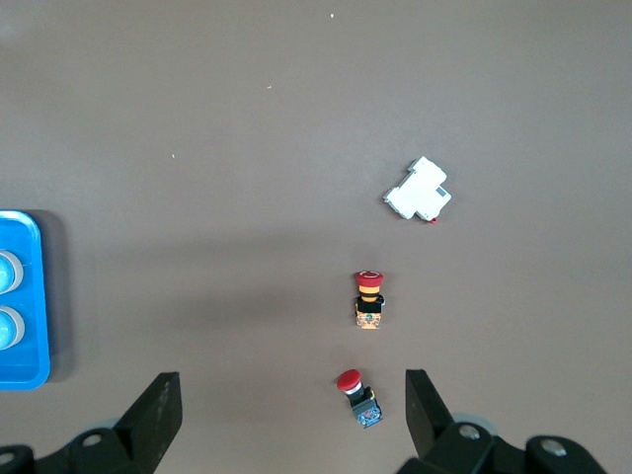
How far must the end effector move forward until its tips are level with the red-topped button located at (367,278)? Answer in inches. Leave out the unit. 14.3
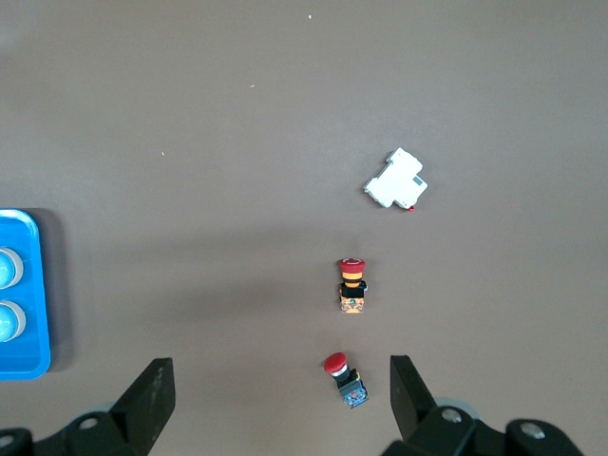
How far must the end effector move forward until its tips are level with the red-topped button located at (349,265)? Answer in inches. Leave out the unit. 14.6
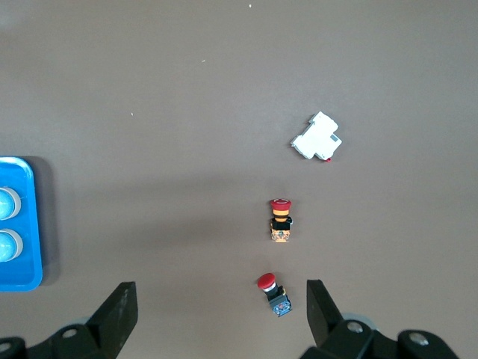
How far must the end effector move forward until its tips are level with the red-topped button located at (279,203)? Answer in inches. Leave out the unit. 14.6
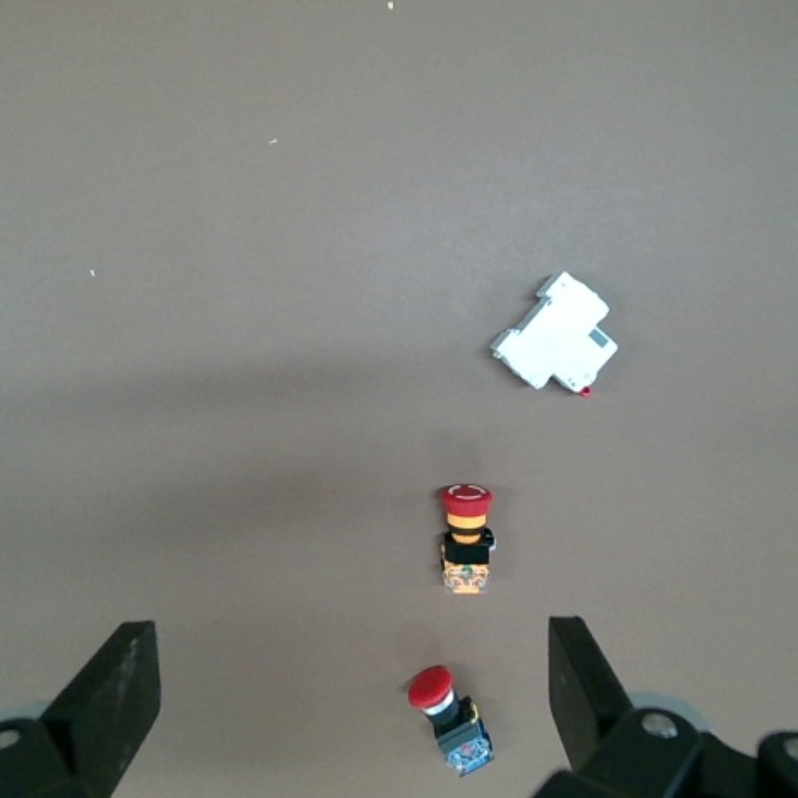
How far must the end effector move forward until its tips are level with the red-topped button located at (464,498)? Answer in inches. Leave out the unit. 12.8
